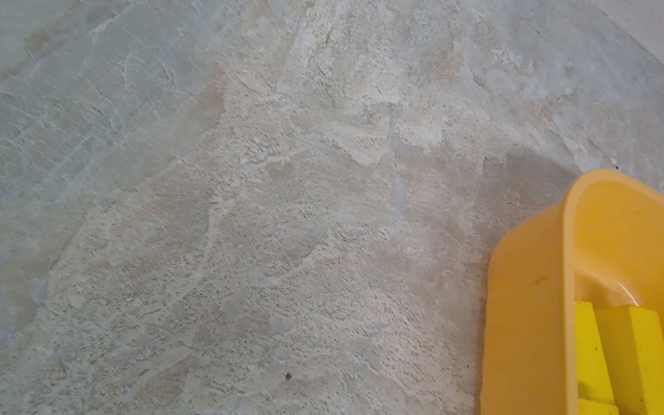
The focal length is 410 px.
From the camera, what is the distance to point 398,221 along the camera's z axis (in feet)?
0.746

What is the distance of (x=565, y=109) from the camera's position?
1.080 feet

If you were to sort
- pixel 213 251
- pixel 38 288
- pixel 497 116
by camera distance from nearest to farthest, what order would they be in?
1. pixel 38 288
2. pixel 213 251
3. pixel 497 116

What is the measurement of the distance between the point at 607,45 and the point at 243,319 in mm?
412

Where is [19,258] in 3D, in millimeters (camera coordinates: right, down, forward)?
(-116, 18, 153)

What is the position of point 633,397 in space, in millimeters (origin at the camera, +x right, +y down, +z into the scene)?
(168, 100, 221)

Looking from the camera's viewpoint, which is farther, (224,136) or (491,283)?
(491,283)

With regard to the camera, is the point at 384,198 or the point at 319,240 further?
the point at 384,198

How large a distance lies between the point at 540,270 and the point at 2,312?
0.220 m

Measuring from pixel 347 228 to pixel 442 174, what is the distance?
7.7cm

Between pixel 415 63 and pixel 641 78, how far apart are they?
0.895 feet

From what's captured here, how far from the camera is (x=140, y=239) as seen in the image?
17.2cm

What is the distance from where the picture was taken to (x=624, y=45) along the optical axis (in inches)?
16.01

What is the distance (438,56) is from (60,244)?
246 mm

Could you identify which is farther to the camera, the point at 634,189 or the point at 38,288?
the point at 634,189

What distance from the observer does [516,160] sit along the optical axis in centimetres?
28.4

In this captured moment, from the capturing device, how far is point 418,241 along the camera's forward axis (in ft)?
0.748

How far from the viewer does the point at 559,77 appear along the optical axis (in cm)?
34.3

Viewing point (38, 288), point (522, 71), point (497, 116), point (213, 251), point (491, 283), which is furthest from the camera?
point (522, 71)

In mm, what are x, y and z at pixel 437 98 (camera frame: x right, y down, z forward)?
(69, -66, 274)

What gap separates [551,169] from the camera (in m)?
0.296

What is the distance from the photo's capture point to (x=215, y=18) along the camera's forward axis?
22.7 cm

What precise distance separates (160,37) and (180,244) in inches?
3.94
